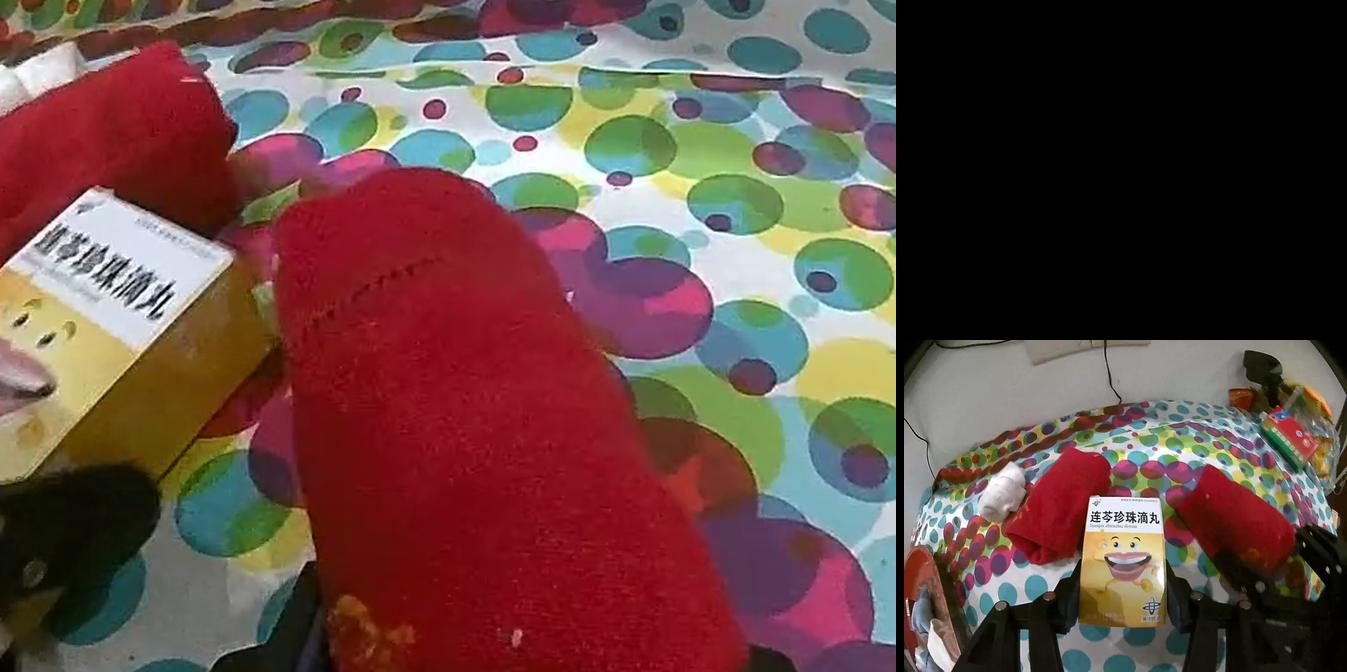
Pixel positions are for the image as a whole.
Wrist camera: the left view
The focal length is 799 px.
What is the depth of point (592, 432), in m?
0.094
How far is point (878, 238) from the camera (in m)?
0.179
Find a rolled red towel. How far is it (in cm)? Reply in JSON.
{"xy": [503, 460], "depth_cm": 9.1}
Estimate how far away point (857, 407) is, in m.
0.149
